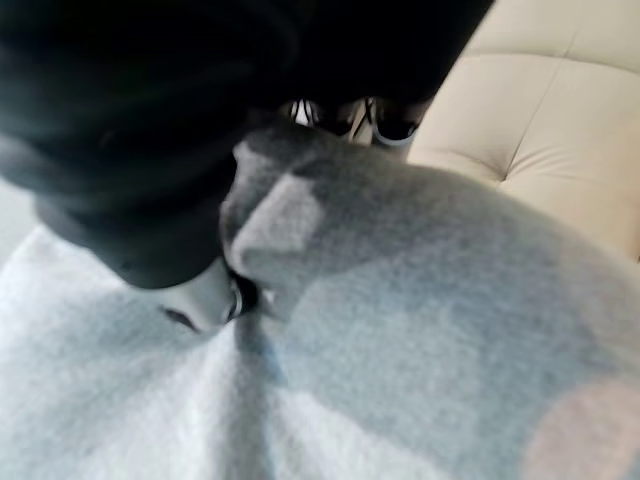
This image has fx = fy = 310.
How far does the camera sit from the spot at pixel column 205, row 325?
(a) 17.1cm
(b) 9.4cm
(b)
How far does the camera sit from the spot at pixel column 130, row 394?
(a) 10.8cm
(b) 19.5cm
(a)
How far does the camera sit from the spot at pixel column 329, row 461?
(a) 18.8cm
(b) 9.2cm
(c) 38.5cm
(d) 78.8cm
(b)
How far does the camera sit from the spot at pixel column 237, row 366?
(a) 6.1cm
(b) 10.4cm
(b)
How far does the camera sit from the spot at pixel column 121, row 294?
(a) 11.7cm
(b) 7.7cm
(a)
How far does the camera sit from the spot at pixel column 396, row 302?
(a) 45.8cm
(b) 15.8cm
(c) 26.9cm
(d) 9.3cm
(d)
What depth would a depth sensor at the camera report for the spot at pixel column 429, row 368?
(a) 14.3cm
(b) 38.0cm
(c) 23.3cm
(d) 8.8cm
(d)
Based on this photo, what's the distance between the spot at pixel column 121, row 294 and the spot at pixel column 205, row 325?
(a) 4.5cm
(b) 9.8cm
(a)
